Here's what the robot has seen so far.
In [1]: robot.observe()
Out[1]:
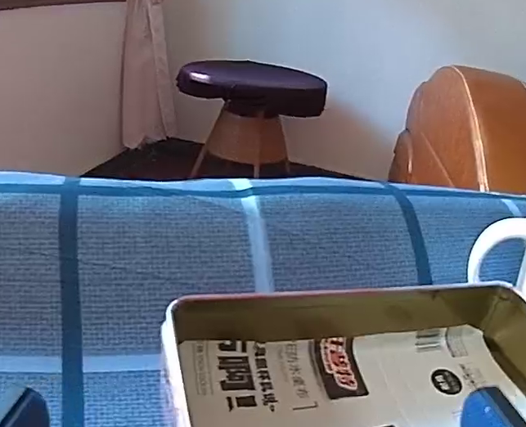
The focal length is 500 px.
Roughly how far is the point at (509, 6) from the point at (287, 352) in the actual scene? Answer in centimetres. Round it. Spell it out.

two hundred thirty centimetres

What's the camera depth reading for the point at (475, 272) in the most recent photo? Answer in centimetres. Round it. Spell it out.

twenty-eight centimetres

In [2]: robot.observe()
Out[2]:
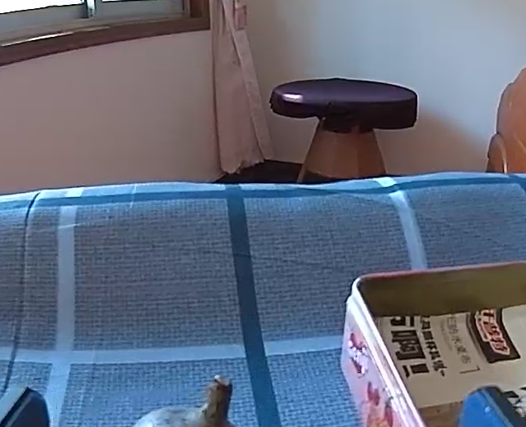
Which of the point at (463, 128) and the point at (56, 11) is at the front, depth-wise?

the point at (56, 11)

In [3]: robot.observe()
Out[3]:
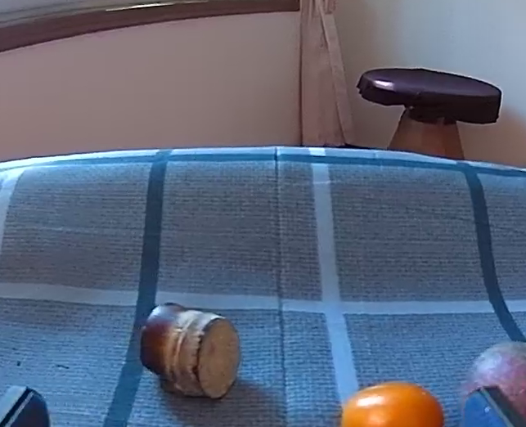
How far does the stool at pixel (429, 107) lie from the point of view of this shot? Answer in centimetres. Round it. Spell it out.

one hundred eighty-seven centimetres

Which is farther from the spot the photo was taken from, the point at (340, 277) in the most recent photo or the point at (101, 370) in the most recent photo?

the point at (340, 277) in the most recent photo

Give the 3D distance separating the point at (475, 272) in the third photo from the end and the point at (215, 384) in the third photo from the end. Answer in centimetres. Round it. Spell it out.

seventeen centimetres

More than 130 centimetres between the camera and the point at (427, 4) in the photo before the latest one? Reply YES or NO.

YES

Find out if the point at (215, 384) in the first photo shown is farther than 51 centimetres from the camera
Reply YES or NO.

NO

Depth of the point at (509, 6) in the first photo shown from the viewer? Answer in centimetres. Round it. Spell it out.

one hundred ninety-six centimetres

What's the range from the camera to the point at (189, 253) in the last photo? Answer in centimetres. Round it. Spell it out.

twenty-nine centimetres

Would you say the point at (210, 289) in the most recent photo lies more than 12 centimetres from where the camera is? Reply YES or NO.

YES

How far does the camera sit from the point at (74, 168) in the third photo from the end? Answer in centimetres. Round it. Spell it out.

two hundred one centimetres

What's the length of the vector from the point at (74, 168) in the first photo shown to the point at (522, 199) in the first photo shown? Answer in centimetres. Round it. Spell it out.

one hundred ninety-three centimetres

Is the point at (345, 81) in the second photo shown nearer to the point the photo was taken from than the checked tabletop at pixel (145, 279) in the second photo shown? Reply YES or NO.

NO

